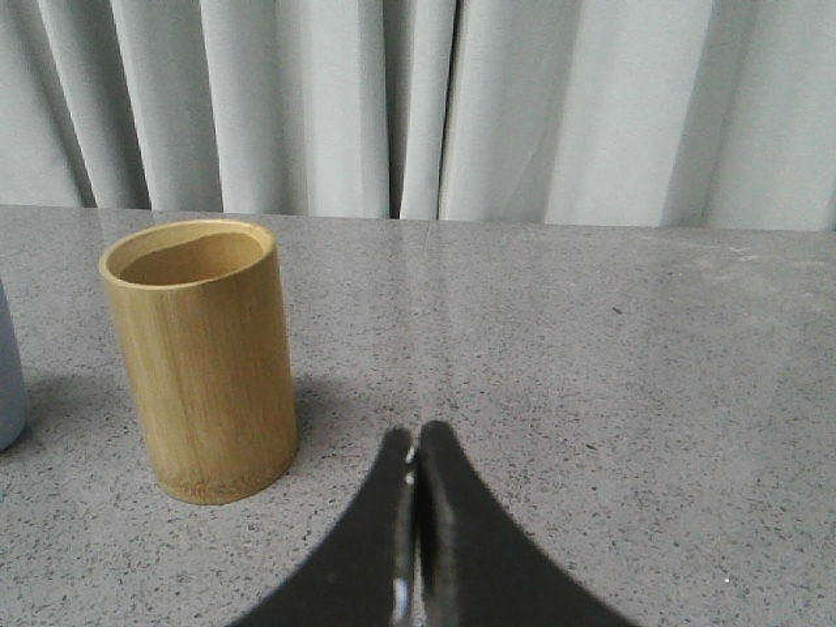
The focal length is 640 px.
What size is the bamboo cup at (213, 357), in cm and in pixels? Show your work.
Actual size ~ 14.8 cm
Endpoints: (178, 223), (250, 494)
Size in pixels = sqrt((250 - 178)**2 + (494 - 223)**2) = 280 px
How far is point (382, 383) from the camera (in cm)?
43.3
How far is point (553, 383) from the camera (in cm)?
43.2
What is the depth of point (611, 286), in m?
0.56
